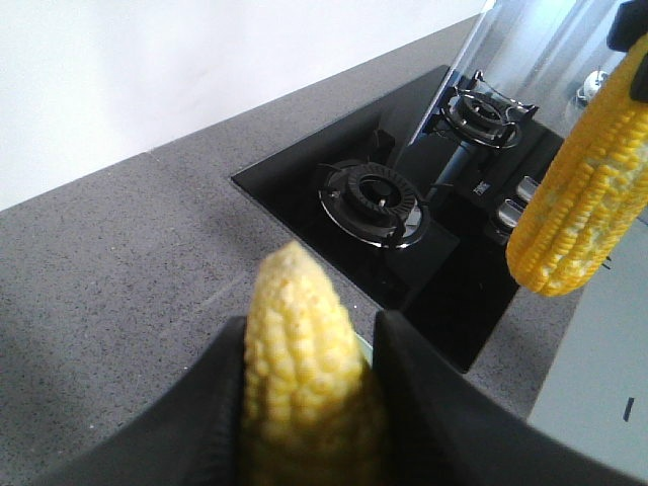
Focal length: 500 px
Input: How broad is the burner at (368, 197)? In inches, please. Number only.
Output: 6.5
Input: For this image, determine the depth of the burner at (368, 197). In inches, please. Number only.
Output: 28.6
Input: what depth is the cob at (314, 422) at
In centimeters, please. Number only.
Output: 8.7
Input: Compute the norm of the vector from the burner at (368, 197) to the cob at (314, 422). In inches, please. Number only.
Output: 25.5
